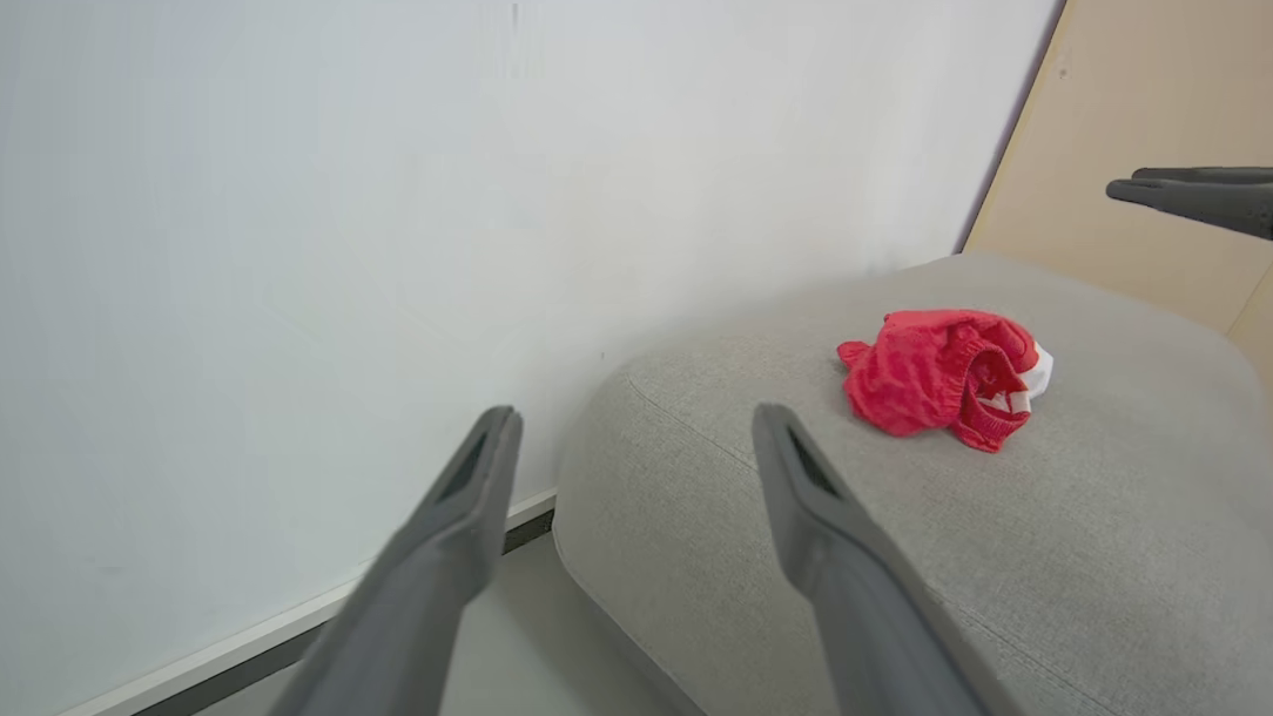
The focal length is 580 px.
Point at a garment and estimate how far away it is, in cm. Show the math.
Position in the image: (937, 375)
Opposite edges: (930, 429), (950, 309)
Apparent size = √((950 - 930)² + (429 - 309)²) = 122 px
True size ≈ 9.4 cm
Depth = focal length × true size / apparent size = 580 × 9.4 / 122 = 44.7 cm
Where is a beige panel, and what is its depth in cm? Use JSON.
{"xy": [1185, 71], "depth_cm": 94.4}
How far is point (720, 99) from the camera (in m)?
0.650
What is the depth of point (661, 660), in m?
0.507
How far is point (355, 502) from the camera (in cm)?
52.8
